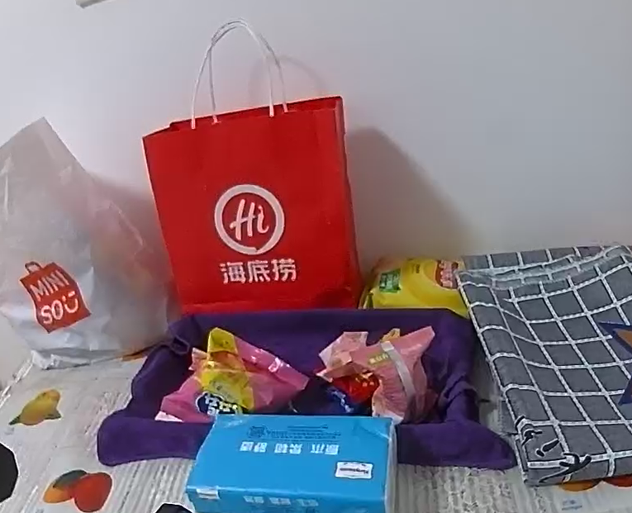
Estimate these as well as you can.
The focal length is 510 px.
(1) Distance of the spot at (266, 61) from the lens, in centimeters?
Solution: About 62.9 cm.
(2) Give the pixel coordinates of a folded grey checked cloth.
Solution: (596, 355)
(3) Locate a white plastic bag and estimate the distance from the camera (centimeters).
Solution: (50, 263), 57.0 cm
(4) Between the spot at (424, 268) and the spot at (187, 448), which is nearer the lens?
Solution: The spot at (187, 448).
